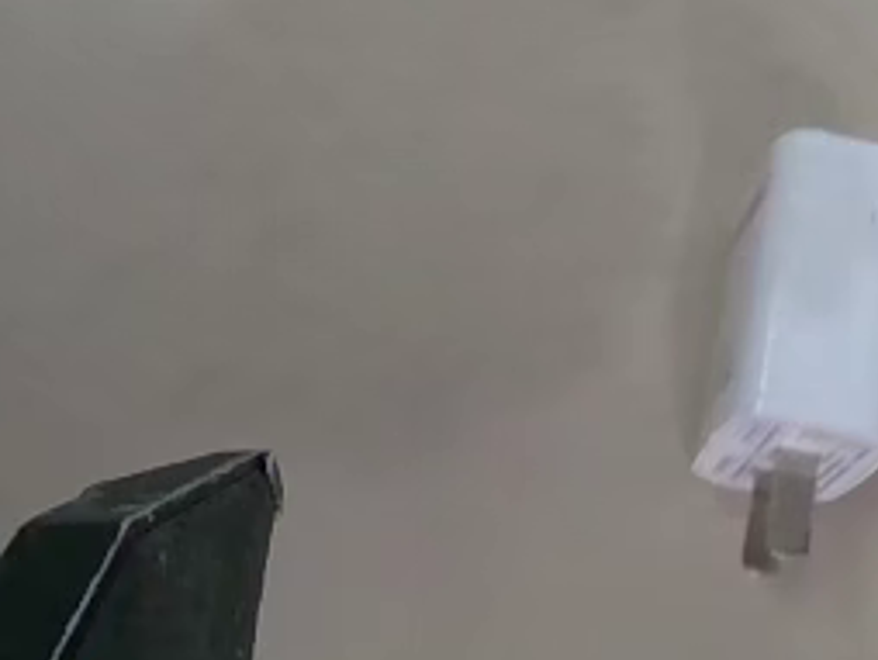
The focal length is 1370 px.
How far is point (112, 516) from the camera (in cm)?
7.7
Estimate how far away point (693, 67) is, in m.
0.240
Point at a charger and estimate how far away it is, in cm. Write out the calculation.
Pixel: (827, 316)
Edge pixels: (769, 568), (855, 141)
Size in pixels = √((855 - 769)² + (568 - 141)²) = 436 px
Actual size ≈ 6.3 cm
Depth = focal length · actual size / size in pixels = 1370 · 6.3 / 436 = 19.8 cm
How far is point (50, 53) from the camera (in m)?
0.226
